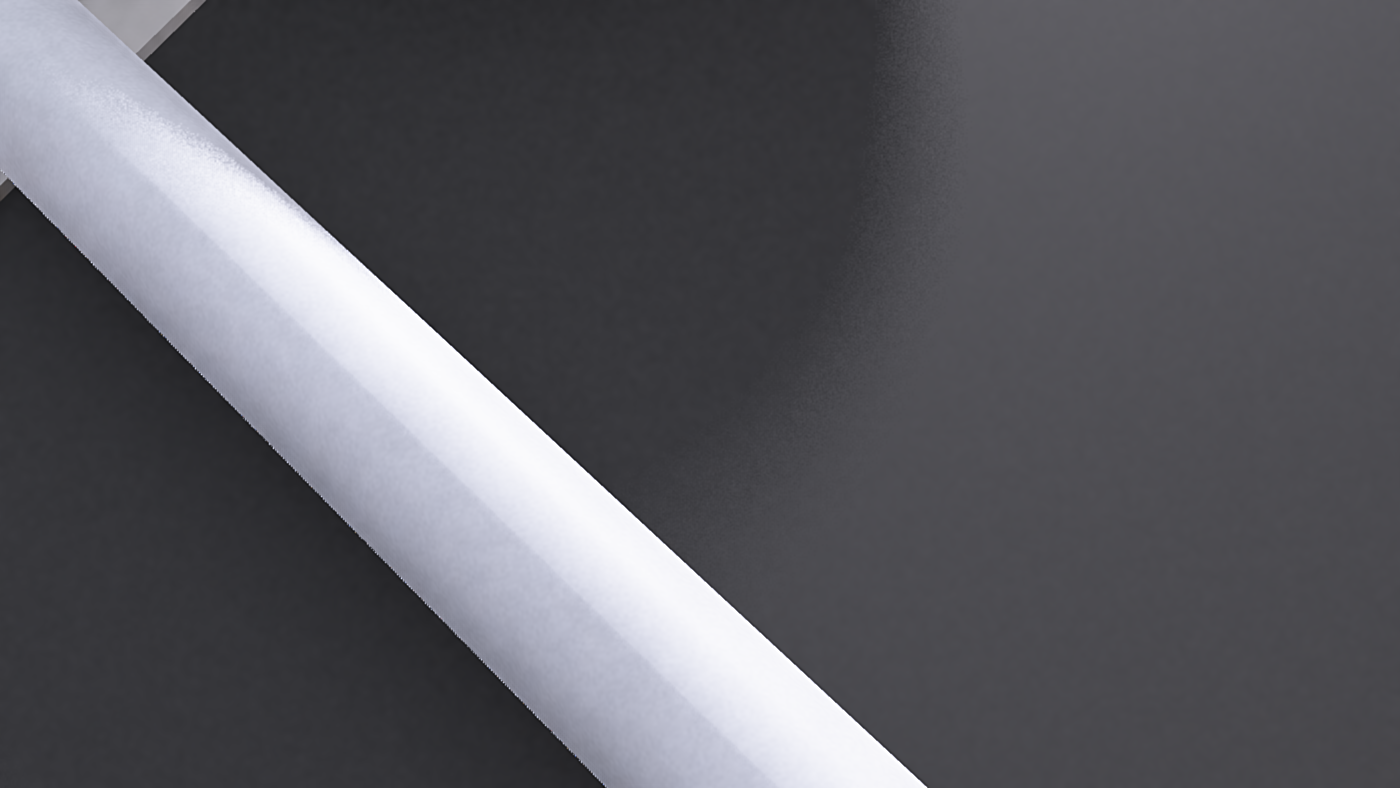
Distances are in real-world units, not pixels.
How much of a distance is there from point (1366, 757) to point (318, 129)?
0.173 meters

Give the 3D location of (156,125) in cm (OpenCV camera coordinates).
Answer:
(-7.2, -3.6, 29.7)

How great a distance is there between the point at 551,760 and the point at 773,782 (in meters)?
0.042

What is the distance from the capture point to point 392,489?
26.5cm

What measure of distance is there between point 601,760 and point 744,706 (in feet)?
0.061

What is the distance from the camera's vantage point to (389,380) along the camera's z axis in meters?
0.271

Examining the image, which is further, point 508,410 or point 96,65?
point 96,65

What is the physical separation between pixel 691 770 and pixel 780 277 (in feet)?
0.313

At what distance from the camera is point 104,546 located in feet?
0.951

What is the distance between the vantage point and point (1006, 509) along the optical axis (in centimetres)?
29.2

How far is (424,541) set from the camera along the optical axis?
0.862ft

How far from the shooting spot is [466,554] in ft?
0.849

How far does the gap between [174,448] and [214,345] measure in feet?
0.077

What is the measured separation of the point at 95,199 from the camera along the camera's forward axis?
0.294m

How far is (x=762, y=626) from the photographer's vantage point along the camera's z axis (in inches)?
11.10

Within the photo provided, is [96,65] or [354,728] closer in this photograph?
[354,728]

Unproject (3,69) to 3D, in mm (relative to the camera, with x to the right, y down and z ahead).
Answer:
(-95, -44, 306)

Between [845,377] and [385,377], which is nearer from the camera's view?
[385,377]

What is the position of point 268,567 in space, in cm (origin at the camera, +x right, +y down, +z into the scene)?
(-5.5, 2.2, 28.8)

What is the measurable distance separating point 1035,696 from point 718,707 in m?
0.051

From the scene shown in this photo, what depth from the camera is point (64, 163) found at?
298 mm
